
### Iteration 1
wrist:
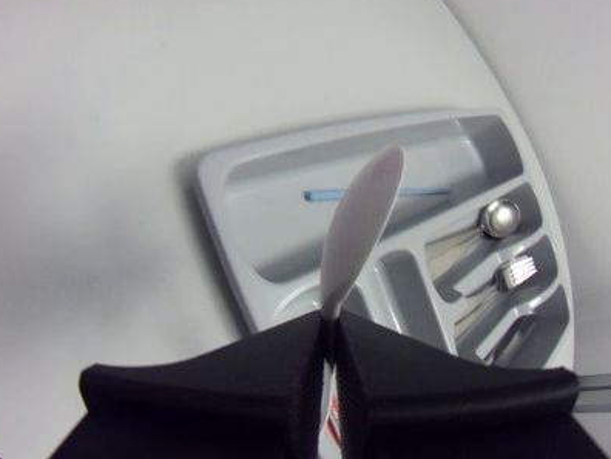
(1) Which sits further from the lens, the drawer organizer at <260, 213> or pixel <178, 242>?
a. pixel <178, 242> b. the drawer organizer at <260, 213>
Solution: b.
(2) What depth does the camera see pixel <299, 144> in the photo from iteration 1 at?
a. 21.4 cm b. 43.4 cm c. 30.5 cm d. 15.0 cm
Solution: a.
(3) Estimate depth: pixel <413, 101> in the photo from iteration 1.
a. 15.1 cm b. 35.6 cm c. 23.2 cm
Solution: b.

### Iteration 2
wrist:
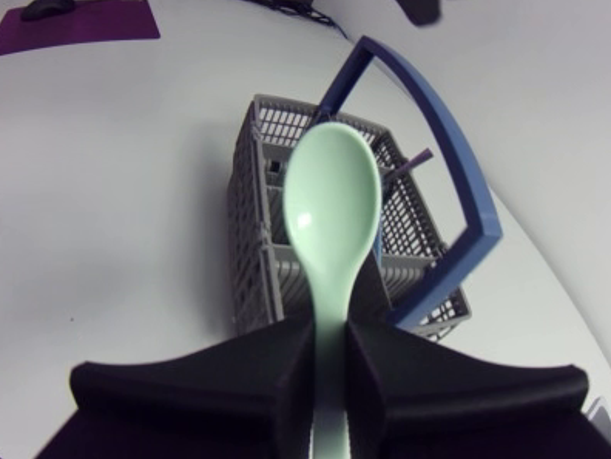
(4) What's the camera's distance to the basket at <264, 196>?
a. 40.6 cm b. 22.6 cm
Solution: b.
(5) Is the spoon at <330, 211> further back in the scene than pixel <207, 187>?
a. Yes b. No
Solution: b.
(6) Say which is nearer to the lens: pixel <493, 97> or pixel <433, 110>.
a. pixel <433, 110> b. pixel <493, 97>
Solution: a.
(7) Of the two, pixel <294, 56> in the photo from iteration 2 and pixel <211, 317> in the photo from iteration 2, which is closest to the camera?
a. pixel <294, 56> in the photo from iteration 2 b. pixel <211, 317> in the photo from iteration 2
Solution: b.

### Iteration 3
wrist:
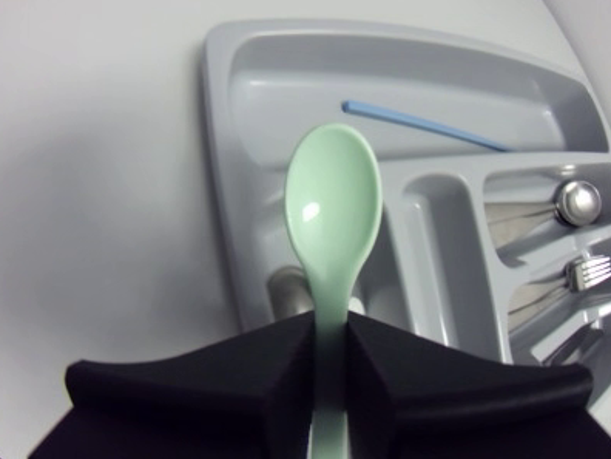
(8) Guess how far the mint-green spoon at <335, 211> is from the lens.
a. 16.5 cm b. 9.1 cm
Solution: b.
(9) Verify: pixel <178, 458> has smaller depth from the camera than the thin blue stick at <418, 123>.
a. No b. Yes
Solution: b.
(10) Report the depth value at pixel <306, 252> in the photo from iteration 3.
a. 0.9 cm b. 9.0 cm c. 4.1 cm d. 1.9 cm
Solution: b.
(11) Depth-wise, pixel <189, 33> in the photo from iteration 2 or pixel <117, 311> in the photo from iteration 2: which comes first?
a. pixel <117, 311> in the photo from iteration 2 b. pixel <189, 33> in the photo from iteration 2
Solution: a.

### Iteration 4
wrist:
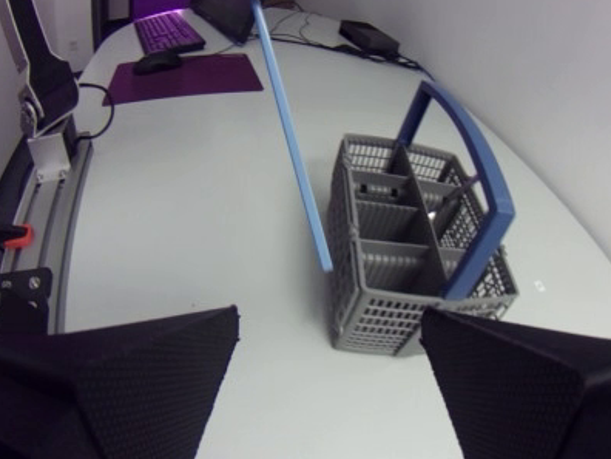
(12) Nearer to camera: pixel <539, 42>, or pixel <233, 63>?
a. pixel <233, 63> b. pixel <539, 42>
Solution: b.
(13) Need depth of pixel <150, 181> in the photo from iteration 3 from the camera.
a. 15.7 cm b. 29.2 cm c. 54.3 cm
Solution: a.
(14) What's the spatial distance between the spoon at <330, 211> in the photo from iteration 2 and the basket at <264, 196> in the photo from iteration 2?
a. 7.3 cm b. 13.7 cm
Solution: b.
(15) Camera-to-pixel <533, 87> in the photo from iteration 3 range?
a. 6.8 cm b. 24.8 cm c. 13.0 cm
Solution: b.
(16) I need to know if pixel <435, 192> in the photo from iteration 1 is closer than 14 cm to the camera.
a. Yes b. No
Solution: b.
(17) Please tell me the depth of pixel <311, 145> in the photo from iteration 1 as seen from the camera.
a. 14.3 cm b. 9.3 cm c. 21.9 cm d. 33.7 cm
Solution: c.
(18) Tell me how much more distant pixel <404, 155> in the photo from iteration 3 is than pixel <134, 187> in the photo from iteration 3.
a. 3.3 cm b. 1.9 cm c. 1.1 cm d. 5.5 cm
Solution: d.
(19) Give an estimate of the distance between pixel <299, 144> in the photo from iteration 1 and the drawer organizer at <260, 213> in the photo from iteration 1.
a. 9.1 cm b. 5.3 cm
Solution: b.
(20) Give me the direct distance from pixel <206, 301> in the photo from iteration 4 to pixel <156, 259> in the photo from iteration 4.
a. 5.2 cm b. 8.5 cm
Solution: b.
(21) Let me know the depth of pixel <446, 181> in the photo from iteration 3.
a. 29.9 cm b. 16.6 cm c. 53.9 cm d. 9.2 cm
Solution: b.
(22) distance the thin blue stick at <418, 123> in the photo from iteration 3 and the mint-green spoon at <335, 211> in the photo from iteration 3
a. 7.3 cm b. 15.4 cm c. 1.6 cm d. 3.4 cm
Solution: b.
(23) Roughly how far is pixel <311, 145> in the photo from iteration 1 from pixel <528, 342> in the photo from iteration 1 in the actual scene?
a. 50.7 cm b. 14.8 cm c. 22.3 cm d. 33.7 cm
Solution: d.
